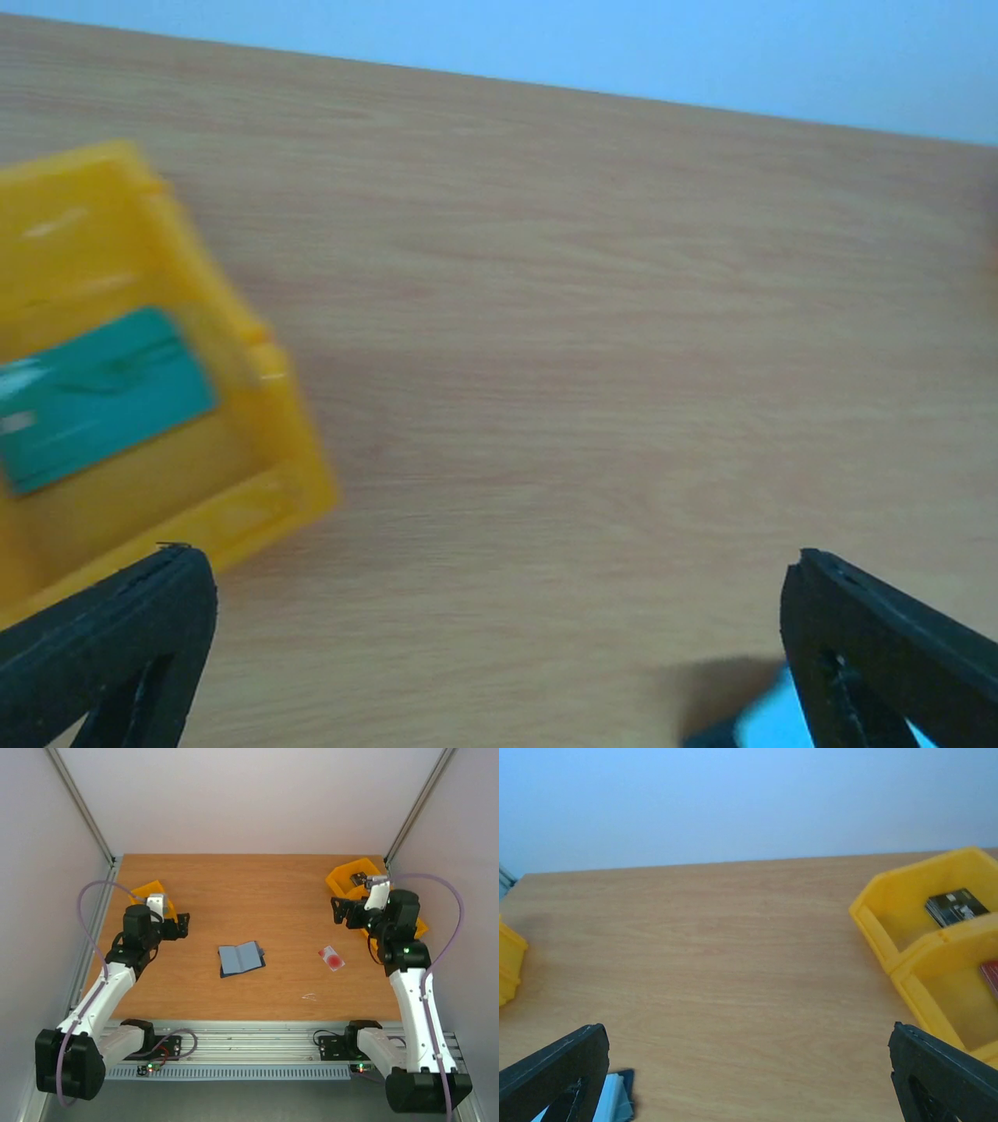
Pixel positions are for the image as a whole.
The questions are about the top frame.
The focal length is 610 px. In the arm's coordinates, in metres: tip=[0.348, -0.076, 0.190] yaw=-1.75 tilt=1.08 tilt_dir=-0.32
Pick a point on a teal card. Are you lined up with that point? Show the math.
Teal card: pixel (102, 398)
Spot straight below the gripper: (384, 708)
Gap right in the image ≈ -0.142 m
Gap up in the image ≈ 0.118 m
Image right, in the arm's axes = (cos(yaw), sin(yaw)) = (cos(-1.75), sin(-1.75)) = (-0.178, -0.984)
Image up, in the arm's axes = (-sin(yaw), cos(yaw)) = (0.984, -0.178)
Move = gap right * image right + gap up * image up = -0.142 * (-0.178, -0.984) + 0.118 * (0.984, -0.178) = (0.141, 0.119) m
Goal = tip + move = (0.348, -0.076) + (0.141, 0.119) = (0.489, 0.043) m
Distance to move = sqrt(0.141^2 + 0.119^2) = 0.185 m
Lined up (within 0.02 m)? 0.185 >= 0.02, so no
